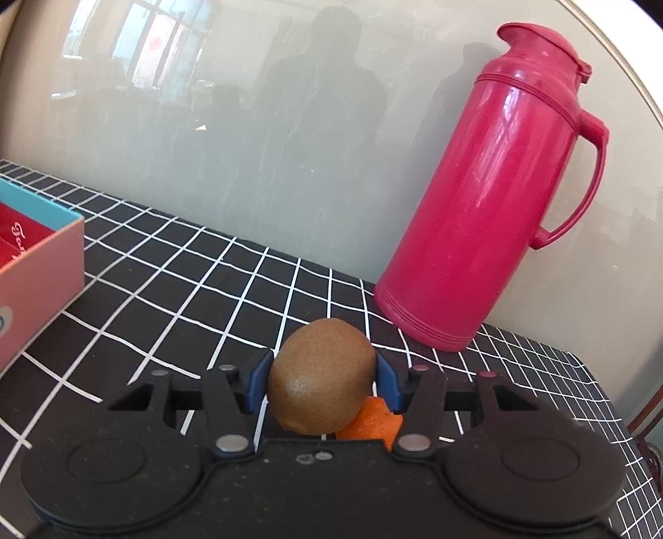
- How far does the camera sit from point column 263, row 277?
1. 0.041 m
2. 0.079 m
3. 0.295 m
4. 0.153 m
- 3
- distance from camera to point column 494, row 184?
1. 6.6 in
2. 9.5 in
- 2
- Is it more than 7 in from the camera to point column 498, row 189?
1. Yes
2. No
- 1
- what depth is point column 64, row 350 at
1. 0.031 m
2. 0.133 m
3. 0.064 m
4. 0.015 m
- 2
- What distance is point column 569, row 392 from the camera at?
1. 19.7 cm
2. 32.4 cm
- 2
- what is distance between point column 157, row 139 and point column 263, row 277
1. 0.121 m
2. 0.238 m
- 2
